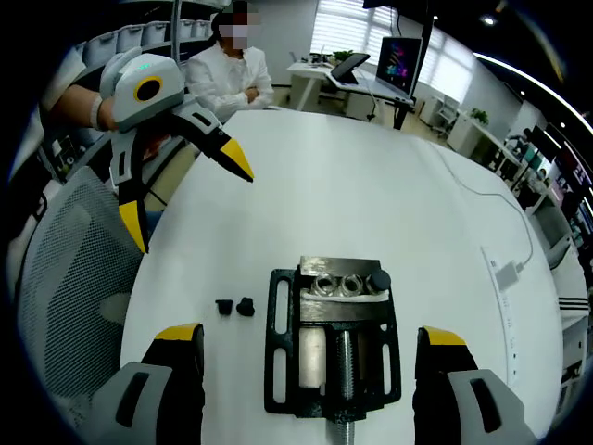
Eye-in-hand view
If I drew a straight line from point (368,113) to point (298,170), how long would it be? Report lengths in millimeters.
2918 millimeters
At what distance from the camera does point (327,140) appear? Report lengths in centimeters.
40.3 centimeters
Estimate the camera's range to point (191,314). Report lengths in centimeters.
17.0 centimeters
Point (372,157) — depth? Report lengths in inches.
15.2 inches
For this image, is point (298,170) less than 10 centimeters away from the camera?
Nope
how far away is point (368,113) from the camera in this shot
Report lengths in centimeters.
247.0 centimeters
